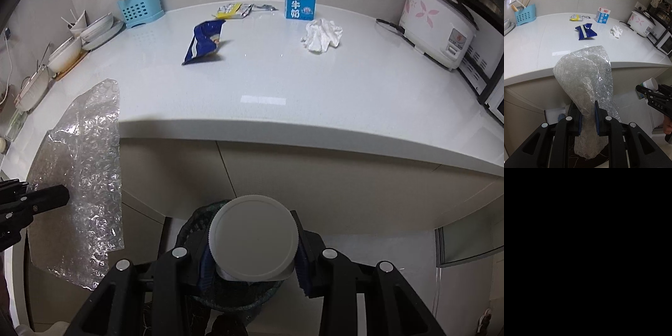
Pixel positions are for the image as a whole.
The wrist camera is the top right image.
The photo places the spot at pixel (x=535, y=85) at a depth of 11 in.
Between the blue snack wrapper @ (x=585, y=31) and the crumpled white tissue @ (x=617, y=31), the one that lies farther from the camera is the crumpled white tissue.
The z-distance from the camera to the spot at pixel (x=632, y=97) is 47 in.
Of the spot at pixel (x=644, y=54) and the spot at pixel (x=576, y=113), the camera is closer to the spot at pixel (x=576, y=113).
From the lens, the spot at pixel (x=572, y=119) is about 3 in away.
